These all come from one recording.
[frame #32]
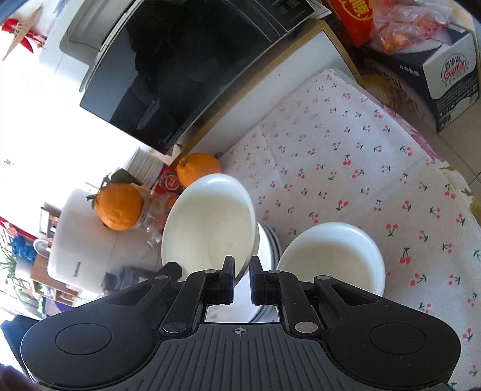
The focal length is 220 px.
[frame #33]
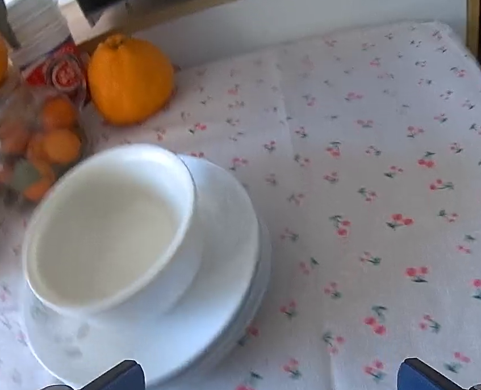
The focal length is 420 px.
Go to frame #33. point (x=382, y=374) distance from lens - 20.7 cm
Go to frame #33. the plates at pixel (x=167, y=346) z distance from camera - 22.5 cm
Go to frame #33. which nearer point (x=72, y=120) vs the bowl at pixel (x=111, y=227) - the bowl at pixel (x=111, y=227)
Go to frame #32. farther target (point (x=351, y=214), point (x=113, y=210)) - point (x=113, y=210)
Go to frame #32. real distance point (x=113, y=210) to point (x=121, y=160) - 33.4 cm
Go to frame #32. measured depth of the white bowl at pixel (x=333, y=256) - 23.1 cm
